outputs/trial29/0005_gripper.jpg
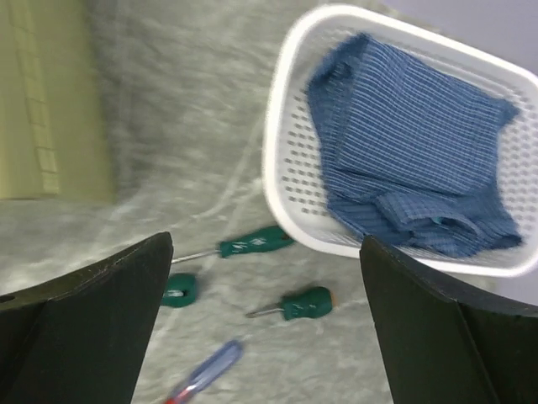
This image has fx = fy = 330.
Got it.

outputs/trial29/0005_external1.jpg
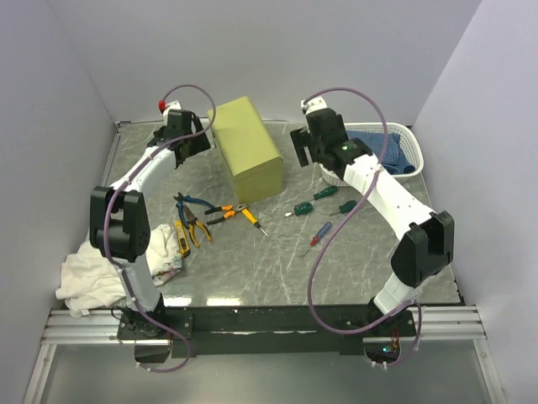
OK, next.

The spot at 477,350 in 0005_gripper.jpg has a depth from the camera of 6.2 cm.
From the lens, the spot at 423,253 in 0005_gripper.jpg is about 35.0 cm away.
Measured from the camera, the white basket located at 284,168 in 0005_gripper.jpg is 35.8 cm away.
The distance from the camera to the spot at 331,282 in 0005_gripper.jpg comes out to 39.7 cm.
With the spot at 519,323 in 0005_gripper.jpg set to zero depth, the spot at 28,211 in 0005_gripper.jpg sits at 26.2 cm.
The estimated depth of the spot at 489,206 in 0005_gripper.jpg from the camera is 40.1 cm.
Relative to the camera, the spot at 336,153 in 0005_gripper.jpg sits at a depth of 36.3 cm.
